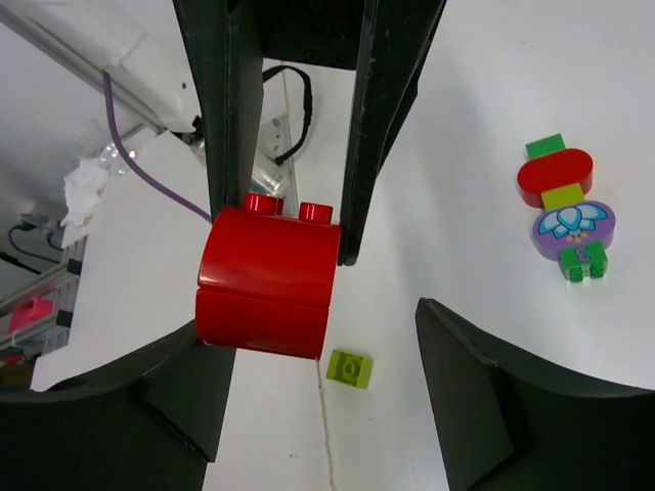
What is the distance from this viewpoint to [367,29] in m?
0.10

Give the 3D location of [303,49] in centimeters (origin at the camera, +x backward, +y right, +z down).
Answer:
(-14.8, -1.2, -7.4)

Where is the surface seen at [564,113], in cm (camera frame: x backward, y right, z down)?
(-41.8, 24.1, -14.4)

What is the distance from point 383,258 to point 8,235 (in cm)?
123.3

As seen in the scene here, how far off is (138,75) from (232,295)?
40.1 cm

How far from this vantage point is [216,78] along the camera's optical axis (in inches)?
4.02

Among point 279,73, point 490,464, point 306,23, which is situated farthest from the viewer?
point 279,73

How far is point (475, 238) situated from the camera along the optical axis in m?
0.42

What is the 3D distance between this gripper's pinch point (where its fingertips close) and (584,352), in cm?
28.7

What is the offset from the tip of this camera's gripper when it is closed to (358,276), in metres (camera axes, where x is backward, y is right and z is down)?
(-0.321, 0.030, 0.009)

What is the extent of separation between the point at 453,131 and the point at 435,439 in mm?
338

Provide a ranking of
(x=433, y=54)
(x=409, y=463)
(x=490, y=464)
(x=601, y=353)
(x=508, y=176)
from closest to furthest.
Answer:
(x=490, y=464)
(x=601, y=353)
(x=409, y=463)
(x=508, y=176)
(x=433, y=54)

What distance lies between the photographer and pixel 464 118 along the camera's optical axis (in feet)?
1.57

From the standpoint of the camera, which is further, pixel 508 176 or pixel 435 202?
pixel 435 202

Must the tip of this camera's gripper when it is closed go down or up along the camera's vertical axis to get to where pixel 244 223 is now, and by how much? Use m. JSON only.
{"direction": "up", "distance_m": 0.028}

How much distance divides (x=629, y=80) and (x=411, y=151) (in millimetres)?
228

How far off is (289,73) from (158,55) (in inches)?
12.37

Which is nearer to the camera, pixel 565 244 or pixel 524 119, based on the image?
pixel 565 244

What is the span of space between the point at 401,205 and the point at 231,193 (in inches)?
14.93

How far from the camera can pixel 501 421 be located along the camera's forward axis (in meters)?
0.08

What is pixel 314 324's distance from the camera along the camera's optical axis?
0.311 ft

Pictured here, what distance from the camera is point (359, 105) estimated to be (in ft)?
0.35

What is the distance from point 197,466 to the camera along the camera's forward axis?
10.1 centimetres

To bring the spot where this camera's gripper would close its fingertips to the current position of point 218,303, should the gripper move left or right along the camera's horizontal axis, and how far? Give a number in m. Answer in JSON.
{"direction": "left", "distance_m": 0.024}

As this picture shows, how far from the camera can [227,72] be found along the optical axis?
102 millimetres

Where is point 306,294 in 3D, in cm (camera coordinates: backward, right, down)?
(-9.4, -0.7, 1.0)

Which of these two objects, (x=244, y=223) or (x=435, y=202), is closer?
(x=244, y=223)
